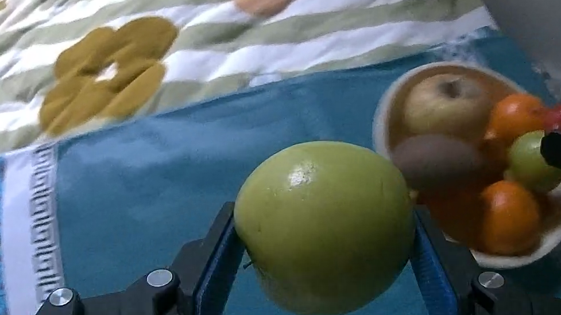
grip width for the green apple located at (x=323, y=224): 5 cm
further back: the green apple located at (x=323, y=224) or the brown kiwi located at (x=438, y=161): the brown kiwi
